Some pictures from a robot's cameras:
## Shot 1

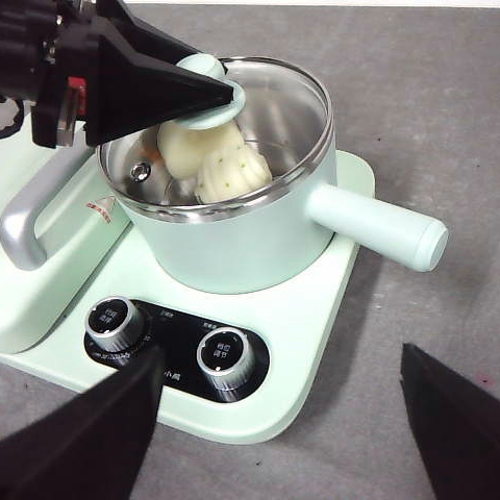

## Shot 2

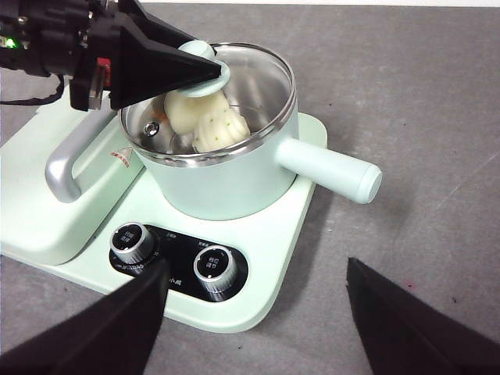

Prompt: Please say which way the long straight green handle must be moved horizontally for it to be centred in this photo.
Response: left

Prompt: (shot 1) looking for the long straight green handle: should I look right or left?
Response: right

